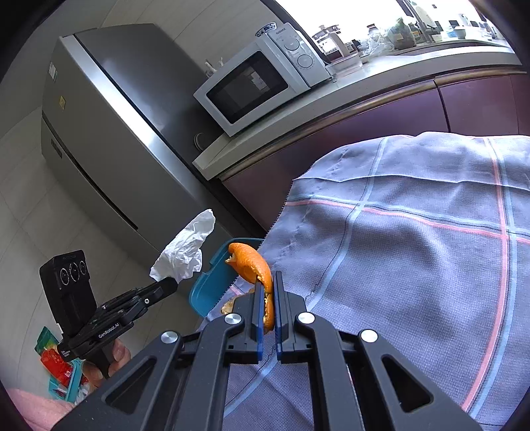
Would you mind estimating how wide the tissue is? Answer: Around 4.1 centimetres across.
The checked tablecloth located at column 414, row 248 and the steel fridge: which of them is farther from the lens? Answer: The steel fridge is further.
Kindly provide the distance between the orange peel located at column 251, row 265 and the steel fridge located at column 109, row 132. Answer: I'd say 72.1 centimetres.
Please report the distance between the lens and the orange peel. Answer: The depth is 12.1 centimetres.
